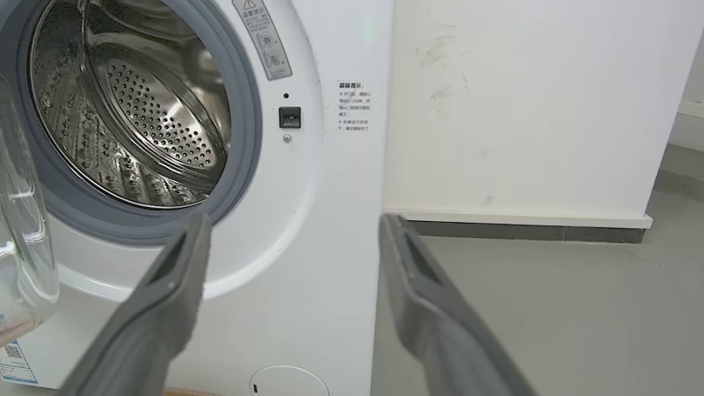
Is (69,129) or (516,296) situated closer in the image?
(69,129)

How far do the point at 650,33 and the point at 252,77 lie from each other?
881 mm

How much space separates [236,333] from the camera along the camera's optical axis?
1.804 ft

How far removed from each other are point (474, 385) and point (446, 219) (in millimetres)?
1070

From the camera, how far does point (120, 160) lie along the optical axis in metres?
0.769

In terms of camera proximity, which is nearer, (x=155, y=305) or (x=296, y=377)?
(x=155, y=305)

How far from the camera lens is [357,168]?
1.442 ft

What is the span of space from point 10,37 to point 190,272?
1.710 ft

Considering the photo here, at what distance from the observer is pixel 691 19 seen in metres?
0.920

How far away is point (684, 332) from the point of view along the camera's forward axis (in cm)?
87.4

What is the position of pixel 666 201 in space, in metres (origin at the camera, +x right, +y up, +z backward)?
(0.902, -0.011, -1.364)

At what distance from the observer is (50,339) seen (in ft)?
1.880

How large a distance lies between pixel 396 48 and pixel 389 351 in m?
0.617

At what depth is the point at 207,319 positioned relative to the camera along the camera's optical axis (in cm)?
53.8

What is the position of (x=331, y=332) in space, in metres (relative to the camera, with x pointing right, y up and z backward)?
(-0.026, -0.170, -0.542)

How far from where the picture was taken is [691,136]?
54.52 inches

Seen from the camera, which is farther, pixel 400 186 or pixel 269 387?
pixel 400 186

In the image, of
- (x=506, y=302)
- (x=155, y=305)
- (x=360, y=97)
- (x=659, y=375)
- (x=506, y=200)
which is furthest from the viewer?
(x=506, y=200)

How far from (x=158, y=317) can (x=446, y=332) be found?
0.178ft

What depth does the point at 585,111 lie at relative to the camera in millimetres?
1008

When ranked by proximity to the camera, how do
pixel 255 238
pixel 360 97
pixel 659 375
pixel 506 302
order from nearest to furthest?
pixel 360 97 < pixel 255 238 < pixel 659 375 < pixel 506 302

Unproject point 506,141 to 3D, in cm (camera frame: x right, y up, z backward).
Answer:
(34.6, 12.8, -103.8)

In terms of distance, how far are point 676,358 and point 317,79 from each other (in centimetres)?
82.5
